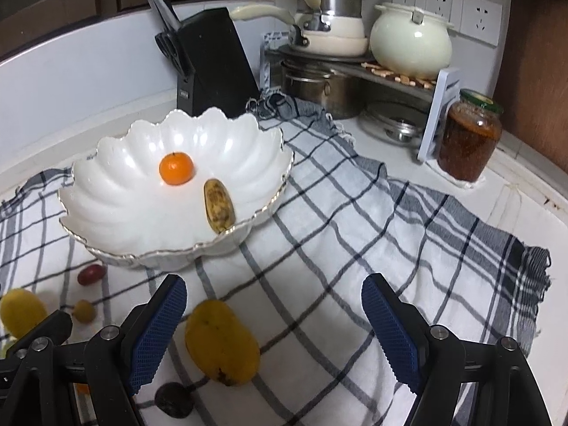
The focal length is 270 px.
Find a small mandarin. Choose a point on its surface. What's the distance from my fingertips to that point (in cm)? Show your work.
Where the fingertips would meet: at (275, 277), depth: about 12.9 cm
Small mandarin: at (176, 168), depth: about 33.5 cm
Ahead = object depth - fingertip depth = 33.5 - 12.9 = 20.6 cm
Right of the fingertips: about -12.7 cm
Down from the fingertips: about -8.2 cm
Total distance = sqrt(ahead^2 + right^2 + down^2) = sqrt(20.6^2 + (-12.7)^2 + (-8.2)^2) = 25.6 cm
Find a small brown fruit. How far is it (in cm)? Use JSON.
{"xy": [85, 311], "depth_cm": 19.6}
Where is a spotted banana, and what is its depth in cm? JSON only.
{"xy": [218, 204], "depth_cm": 28.4}
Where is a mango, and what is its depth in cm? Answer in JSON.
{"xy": [222, 341], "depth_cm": 17.2}
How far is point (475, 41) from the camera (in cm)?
35.0
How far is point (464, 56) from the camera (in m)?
0.389
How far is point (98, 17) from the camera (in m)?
0.362
